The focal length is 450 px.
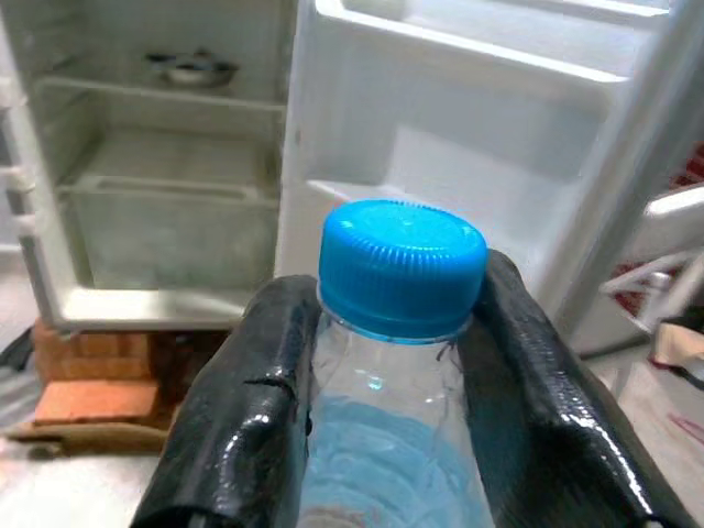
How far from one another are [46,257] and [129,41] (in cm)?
43.6

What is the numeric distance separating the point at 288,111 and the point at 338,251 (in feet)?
1.561

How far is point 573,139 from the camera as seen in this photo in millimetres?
400

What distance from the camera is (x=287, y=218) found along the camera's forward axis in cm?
59.2

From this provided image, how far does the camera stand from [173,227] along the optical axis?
0.841 meters

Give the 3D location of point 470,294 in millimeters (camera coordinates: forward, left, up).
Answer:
(73, -20, -6)

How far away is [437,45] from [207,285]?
2.223ft

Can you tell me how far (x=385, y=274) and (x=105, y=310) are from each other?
0.905 metres

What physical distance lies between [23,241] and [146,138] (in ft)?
1.089

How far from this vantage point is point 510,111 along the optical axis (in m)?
0.426

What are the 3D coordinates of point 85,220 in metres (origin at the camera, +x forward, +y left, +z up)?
(0.790, 0.476, 0.068)

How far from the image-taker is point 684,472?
103.6 centimetres

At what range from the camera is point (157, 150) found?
0.889 m

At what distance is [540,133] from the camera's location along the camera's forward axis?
0.418 m

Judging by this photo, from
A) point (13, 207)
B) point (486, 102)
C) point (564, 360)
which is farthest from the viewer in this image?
point (13, 207)

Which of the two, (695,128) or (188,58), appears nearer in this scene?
(695,128)

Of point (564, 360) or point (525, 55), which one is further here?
point (525, 55)

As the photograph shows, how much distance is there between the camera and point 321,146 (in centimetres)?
55.7

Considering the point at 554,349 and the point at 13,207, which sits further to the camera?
the point at 13,207

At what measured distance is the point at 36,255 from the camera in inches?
28.34

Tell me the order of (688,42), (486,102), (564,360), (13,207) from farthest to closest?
(13,207), (486,102), (688,42), (564,360)

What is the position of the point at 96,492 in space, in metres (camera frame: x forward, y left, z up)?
(0.793, 0.458, -0.421)

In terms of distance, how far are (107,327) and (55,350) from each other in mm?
117
